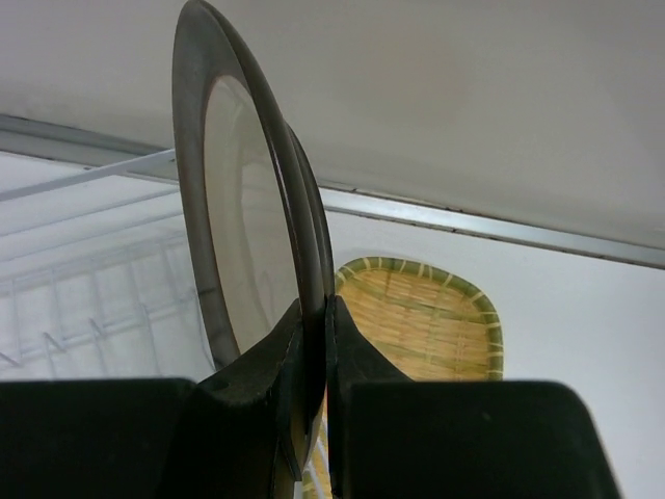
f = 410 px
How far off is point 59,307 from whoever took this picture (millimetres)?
349 mm
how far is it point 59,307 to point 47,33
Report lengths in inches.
8.7 in
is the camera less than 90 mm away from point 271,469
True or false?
True
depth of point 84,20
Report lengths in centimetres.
30.6 cm
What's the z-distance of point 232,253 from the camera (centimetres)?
24.8 cm
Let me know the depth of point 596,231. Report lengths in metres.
0.486 m
